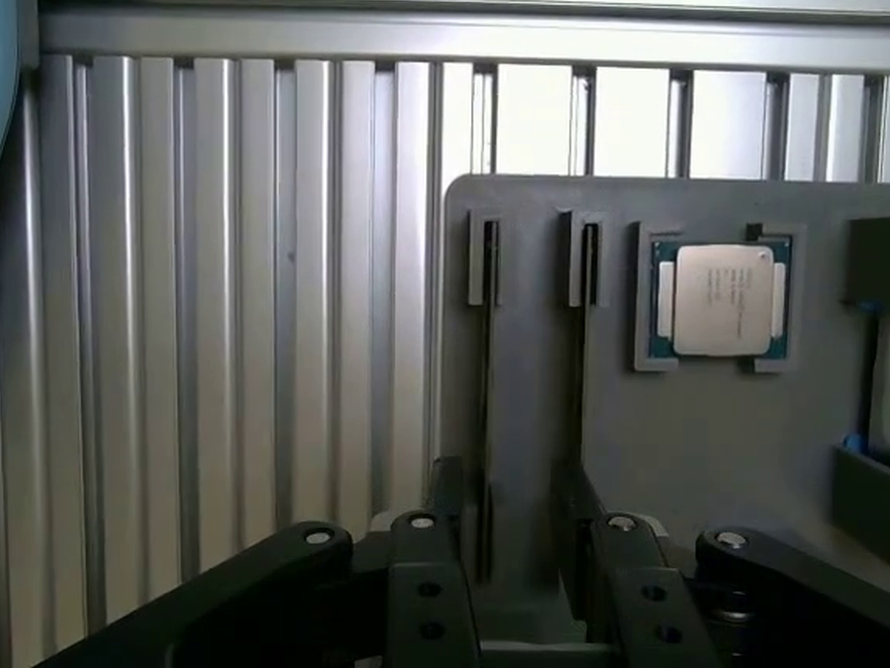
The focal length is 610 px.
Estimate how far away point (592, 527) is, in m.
0.110
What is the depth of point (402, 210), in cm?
24.8
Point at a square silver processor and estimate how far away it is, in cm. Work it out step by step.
Pixel: (719, 313)
Opposite edges: (660, 300), (774, 300)
Apparent span = 774 − 660 = 114 px
Real span ≈ 4.3 cm
Distance = focal length × real span / apparent span = 610 × 4.3 / 114 = 23.0 cm
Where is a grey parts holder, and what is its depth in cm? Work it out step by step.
Pixel: (699, 446)
Opposite edges: (442, 386), (864, 394)
Apparent span = √((864 − 442)² + (394 − 386)²) = 422 px
Real span ≈ 17.2 cm
Distance = focal length × real span / apparent span = 610 × 17.2 / 422 = 24.9 cm
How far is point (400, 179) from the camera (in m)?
0.247
